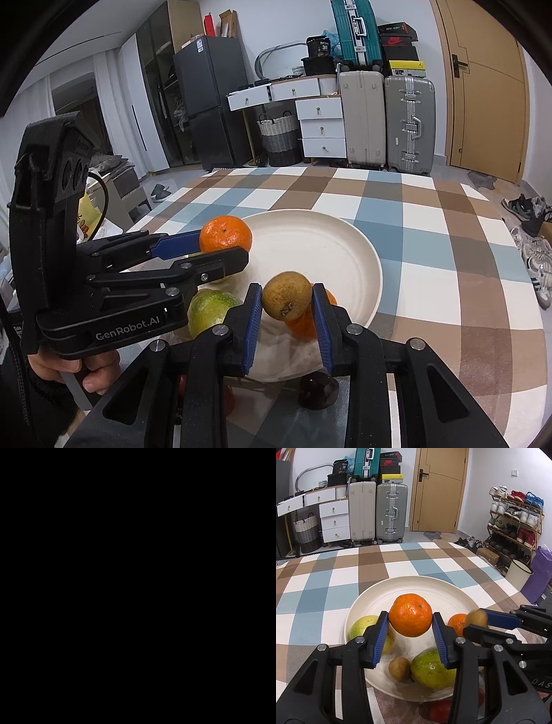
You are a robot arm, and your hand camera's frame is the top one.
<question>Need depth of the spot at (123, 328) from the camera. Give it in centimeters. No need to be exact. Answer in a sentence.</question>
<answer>The distance between the lens and the spot at (123, 328) is 7 cm.</answer>
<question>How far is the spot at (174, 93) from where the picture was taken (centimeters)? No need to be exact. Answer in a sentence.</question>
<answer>The range from the camera to the spot at (174, 93) is 197 cm.</answer>
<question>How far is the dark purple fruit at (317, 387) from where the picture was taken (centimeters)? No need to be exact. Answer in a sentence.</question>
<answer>The dark purple fruit at (317, 387) lies at roughly 10 cm from the camera.</answer>
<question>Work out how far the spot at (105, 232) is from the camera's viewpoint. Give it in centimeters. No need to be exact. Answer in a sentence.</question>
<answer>From the lens, the spot at (105, 232) is about 54 cm away.</answer>
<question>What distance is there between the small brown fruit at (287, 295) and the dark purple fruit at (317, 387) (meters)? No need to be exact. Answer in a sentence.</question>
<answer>The real-world distance between the small brown fruit at (287, 295) and the dark purple fruit at (317, 387) is approximately 0.06 m.</answer>
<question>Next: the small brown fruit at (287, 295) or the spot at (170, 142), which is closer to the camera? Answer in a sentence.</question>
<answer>Between the small brown fruit at (287, 295) and the spot at (170, 142), the lens is nearest to the small brown fruit at (287, 295).</answer>
